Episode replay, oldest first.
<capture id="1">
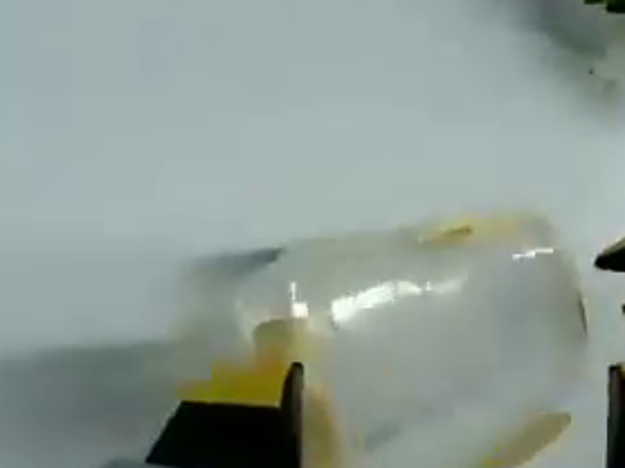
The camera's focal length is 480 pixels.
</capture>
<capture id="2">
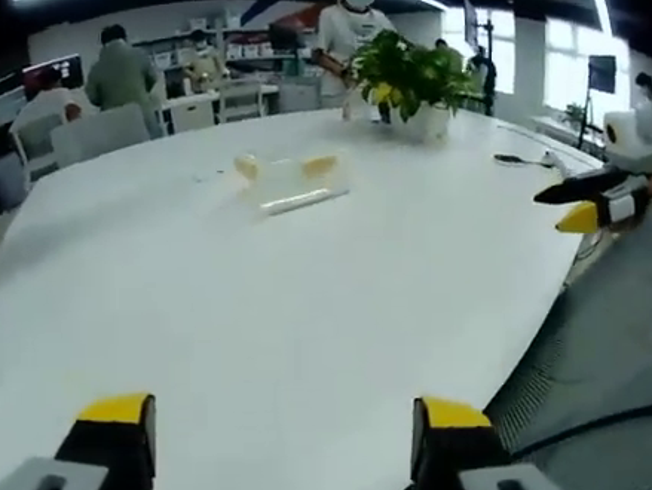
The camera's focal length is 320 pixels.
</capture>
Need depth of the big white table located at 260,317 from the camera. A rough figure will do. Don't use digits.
twenty-eight centimetres
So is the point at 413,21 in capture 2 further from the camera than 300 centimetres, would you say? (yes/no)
yes
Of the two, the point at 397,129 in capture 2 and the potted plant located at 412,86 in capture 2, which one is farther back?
the point at 397,129 in capture 2
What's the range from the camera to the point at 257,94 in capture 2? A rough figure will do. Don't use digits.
two hundred ninety-nine centimetres
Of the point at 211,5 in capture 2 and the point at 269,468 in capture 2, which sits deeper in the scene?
the point at 211,5 in capture 2
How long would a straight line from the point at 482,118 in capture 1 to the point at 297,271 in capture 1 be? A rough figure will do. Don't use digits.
twenty-one centimetres
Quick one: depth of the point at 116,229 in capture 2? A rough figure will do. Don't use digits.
forty-one centimetres
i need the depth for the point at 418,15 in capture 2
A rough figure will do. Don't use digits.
five hundred fourteen centimetres
